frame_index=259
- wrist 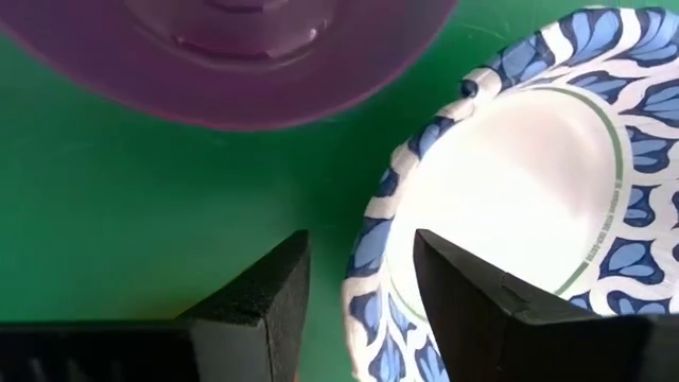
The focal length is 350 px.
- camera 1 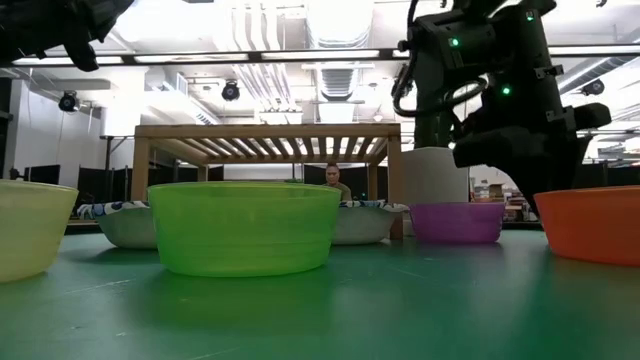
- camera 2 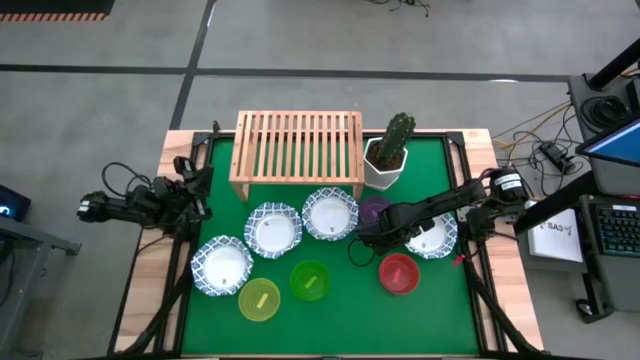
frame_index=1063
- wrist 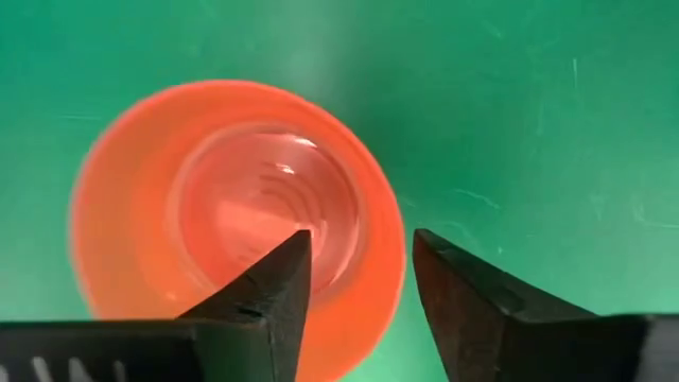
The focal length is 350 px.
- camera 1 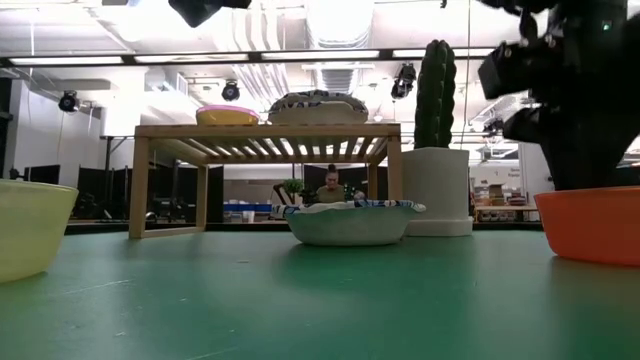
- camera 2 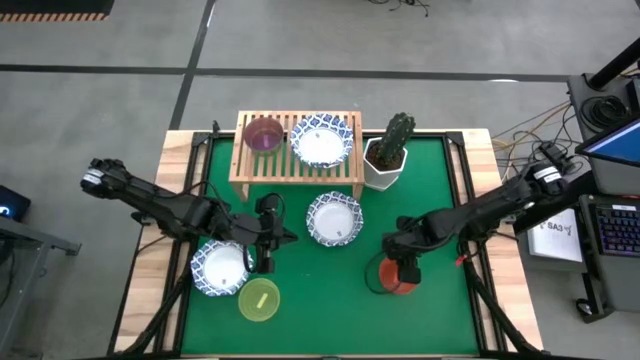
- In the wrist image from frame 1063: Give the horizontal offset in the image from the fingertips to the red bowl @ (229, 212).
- Roughly 6.0 cm to the left for the red bowl @ (229, 212).
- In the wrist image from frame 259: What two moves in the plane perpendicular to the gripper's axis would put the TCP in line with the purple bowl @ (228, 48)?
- Go 4.6 cm to the left and 6.0 cm up.
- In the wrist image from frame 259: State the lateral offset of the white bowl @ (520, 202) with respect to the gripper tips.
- It's 6.9 cm to the right.
